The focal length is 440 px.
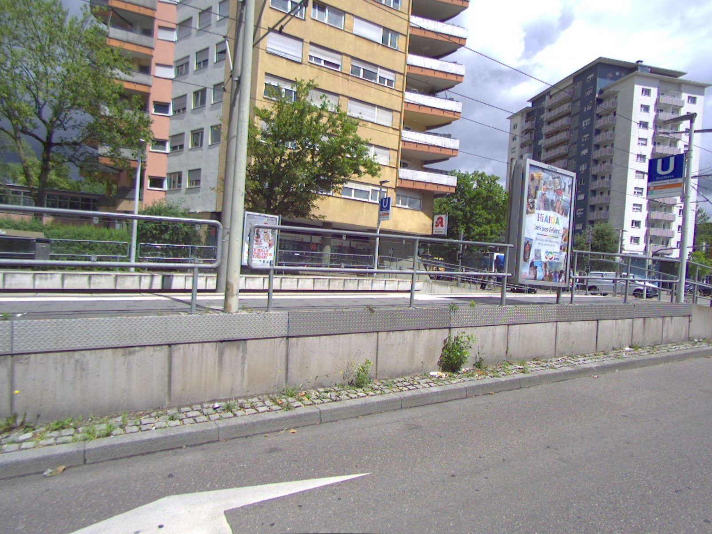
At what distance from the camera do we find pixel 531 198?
7072 millimetres

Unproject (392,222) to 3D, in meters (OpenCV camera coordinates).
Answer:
(2.69, -3.19, 33.09)

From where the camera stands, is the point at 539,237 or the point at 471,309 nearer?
the point at 471,309

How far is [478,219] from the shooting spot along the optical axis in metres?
41.2

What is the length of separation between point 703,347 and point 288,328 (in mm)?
8966

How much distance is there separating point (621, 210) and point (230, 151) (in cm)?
8821

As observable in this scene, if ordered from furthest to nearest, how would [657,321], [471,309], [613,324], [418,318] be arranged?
[657,321] → [613,324] → [471,309] → [418,318]

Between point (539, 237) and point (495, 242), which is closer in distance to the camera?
point (495, 242)

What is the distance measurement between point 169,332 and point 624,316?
8219mm

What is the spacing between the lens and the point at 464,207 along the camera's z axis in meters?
41.4

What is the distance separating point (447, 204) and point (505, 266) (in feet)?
114

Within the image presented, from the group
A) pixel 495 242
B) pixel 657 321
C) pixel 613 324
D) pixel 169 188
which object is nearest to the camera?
pixel 495 242

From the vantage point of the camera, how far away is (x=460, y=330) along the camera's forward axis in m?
6.15

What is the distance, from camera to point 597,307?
803 cm

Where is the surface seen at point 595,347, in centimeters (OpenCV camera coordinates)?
(431, 139, 808)

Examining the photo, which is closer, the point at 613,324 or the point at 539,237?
the point at 539,237

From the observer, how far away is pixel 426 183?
33.7 meters

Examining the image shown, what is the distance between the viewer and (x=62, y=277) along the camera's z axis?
10.8 m

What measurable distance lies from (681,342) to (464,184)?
33.8 metres

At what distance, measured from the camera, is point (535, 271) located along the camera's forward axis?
7.15 meters

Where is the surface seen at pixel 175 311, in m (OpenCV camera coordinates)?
(-1.73, 0.41, 4.12)

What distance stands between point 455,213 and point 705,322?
101ft

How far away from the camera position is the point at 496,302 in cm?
674
